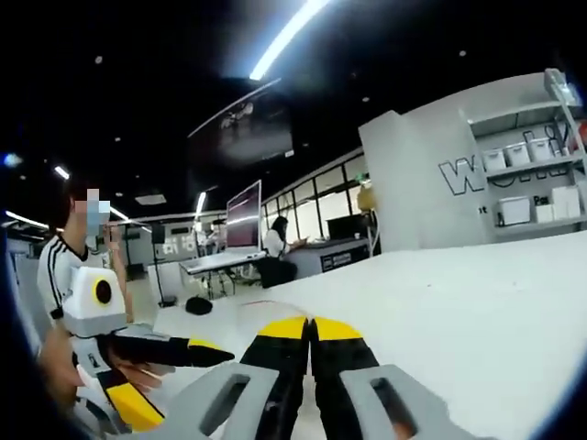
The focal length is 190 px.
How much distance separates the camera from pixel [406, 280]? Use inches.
Roughly 20.0in
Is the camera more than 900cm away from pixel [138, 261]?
No
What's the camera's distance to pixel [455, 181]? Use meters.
Roughly 1.950m
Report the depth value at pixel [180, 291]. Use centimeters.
Roughly 308.7cm
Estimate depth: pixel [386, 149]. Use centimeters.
Roughly 261.8cm
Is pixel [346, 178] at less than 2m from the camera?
No
